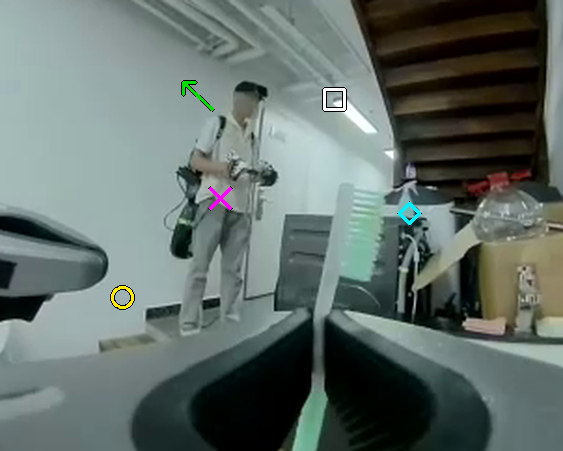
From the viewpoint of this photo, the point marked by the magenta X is 1.68 m away.
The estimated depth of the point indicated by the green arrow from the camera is 2.00 m.
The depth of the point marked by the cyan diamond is 1.23 m.
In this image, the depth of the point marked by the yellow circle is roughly 1.83 m.
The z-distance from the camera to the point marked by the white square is 2.79 m.
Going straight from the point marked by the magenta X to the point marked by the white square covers 1.87 m.
